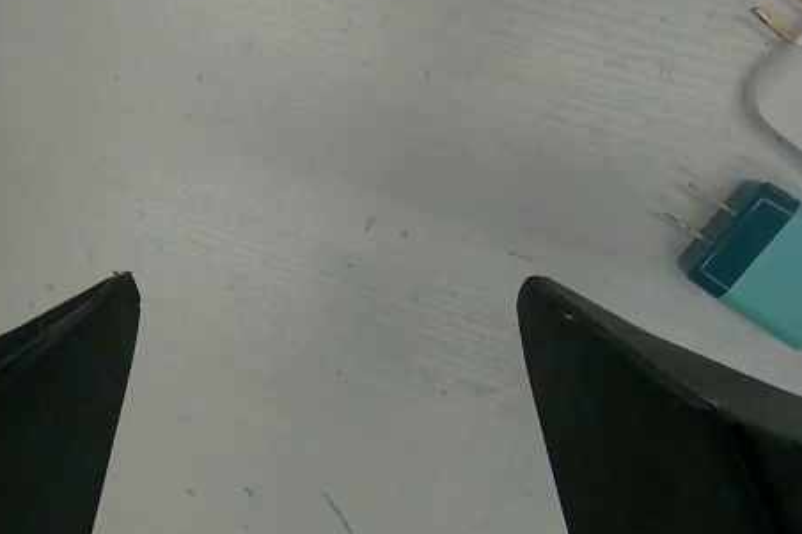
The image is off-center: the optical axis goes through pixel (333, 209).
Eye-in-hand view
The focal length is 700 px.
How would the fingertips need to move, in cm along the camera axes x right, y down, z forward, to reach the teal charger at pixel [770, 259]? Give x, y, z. (14.4, -0.2, 7.6)
